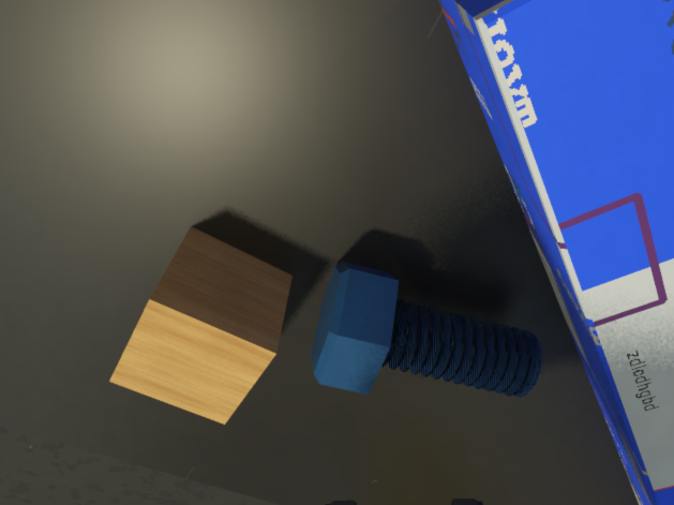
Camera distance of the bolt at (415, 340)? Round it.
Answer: 0.13 meters
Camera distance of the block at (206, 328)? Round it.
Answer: 0.12 meters
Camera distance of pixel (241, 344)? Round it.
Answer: 0.12 meters
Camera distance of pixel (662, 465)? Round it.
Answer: 0.11 meters
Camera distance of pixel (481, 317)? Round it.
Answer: 0.16 meters
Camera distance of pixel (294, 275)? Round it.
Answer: 0.15 meters
